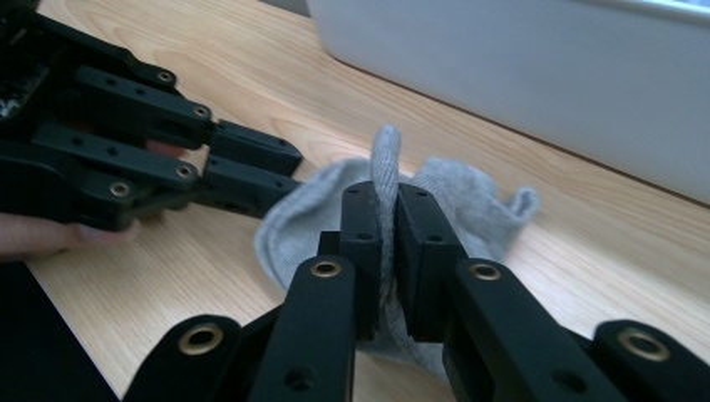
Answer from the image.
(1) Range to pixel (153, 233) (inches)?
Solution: about 7.1in
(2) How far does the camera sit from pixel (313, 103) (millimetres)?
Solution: about 214mm
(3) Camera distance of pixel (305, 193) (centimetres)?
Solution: about 15.0cm
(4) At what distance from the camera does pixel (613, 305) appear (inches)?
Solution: about 5.4in
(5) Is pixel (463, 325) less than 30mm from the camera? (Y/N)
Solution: N
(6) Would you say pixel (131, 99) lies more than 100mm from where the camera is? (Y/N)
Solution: Y
